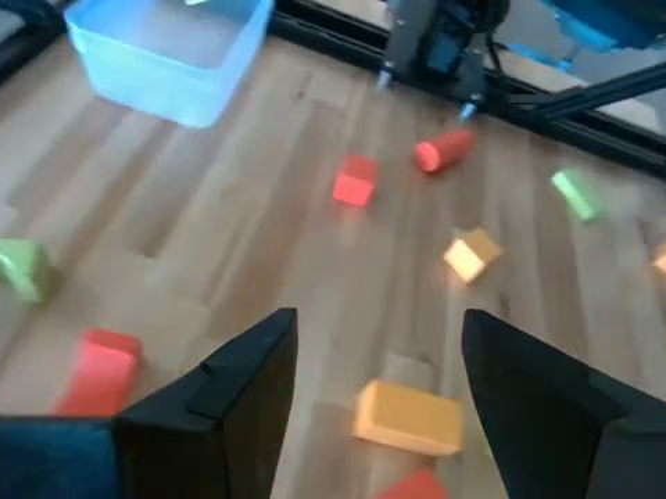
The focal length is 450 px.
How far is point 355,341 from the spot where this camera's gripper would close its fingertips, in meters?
0.221

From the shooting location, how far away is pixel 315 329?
0.323 meters

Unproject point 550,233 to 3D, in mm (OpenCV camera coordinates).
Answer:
(219, -16, 445)

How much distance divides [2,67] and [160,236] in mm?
212

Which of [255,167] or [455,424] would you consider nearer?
[455,424]

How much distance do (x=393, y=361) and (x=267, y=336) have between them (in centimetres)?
25.1

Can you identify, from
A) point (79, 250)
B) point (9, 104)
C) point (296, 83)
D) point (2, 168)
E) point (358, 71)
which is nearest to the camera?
point (79, 250)

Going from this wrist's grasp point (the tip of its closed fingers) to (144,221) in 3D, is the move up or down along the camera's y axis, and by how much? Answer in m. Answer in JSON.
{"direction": "up", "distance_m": 0.041}

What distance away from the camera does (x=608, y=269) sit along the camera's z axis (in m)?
0.436

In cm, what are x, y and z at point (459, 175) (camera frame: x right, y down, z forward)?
(13.2, -7.7, 46.2)

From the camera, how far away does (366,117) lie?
0.480 m

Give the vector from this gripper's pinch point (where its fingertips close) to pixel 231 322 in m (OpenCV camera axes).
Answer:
(-0.083, 0.030, 0.202)

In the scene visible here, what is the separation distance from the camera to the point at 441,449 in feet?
0.906

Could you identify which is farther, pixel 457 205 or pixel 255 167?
pixel 457 205

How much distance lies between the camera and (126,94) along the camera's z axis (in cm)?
39.5

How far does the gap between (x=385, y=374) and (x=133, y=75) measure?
313 millimetres

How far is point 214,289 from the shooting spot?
32.3 cm

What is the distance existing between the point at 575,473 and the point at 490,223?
0.390m

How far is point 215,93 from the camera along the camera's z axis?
1.272 feet

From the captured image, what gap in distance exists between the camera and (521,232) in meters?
0.436

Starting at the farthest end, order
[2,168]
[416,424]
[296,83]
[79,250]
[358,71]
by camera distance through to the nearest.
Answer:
[358,71]
[296,83]
[2,168]
[79,250]
[416,424]

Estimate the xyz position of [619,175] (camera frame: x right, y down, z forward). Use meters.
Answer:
(0.353, -0.091, 0.539)

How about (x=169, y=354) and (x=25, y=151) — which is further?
(x=25, y=151)

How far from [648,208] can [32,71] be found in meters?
0.654

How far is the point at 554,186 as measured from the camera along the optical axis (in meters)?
0.493

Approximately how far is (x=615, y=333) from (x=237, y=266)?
13.09 inches

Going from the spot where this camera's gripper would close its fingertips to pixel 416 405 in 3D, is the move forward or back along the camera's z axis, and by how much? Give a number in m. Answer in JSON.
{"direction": "forward", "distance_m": 0.170}
